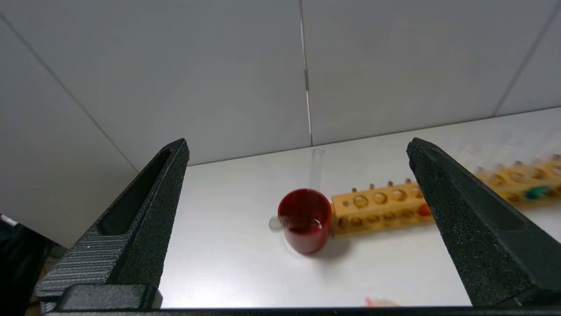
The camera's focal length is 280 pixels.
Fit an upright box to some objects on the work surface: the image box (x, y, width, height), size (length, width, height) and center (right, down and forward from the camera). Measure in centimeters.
red cup: [278, 189, 53, 65], [8.5, 7.8, 8.1], [4.2, 11.2, 47.6] cm

